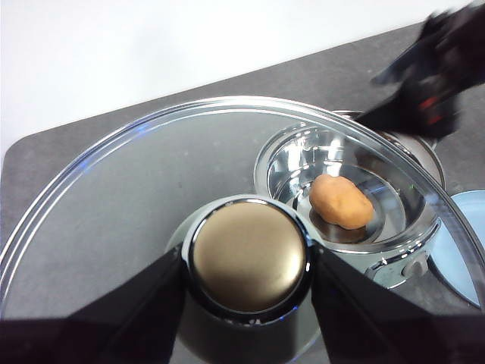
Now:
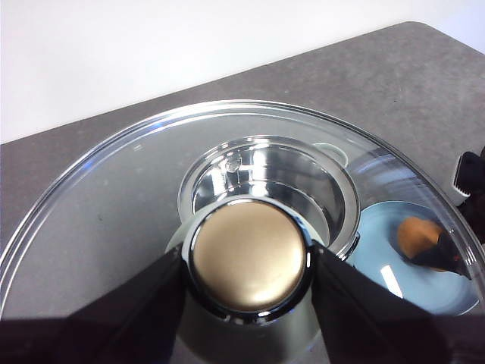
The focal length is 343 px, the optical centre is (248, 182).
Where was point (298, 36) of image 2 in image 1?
[387, 12]
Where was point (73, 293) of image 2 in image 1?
[154, 249]
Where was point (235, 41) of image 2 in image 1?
[318, 18]
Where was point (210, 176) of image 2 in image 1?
[287, 151]
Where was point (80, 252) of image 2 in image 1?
[162, 213]
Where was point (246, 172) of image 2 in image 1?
[321, 152]
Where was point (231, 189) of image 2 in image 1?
[305, 166]
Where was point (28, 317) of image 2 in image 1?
[116, 265]
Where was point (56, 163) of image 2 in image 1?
hidden
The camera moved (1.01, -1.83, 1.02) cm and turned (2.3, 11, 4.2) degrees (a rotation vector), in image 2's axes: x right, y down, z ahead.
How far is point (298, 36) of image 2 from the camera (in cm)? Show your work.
Same point in image 1: (387, 12)
Lens distortion: small
Corrected for the turn = (387, 12) rotated by (-2.3, -11, -4.2) degrees = (302, 30)
Shift in y = 30 − 36 = -6 px, too small to triangulate
Estimated depth ≈ 91.2 cm
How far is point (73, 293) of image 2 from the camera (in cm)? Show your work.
Same point in image 1: (154, 249)
Lens distortion: small
Corrected for the turn = (154, 249) rotated by (-2.3, -11, -4.2) degrees = (83, 279)
Shift in y = 279 − 293 = -14 px
Pixels from centre = 279 − 182 = 97 px
Depth = (focal length × move down − pixels from centre × move ahead) / shift = (343 × (-1.83) − 97 × 1.02) / (-14) = (-627.69 − 98.94) / (-14) = -726.63 / (-14) = 51.9 cm
